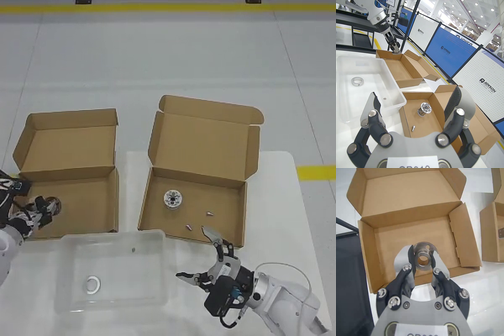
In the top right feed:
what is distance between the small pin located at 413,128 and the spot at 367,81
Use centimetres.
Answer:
30.7 centimetres or so.
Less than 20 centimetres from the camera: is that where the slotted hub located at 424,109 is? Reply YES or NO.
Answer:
NO.
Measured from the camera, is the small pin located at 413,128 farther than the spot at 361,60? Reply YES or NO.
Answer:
NO.
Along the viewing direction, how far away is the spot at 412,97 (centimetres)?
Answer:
Roughly 40.6 centimetres.
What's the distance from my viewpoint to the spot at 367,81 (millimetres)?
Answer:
I'd estimate 369 millimetres.
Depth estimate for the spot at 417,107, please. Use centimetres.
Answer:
I'd estimate 39.7 centimetres.
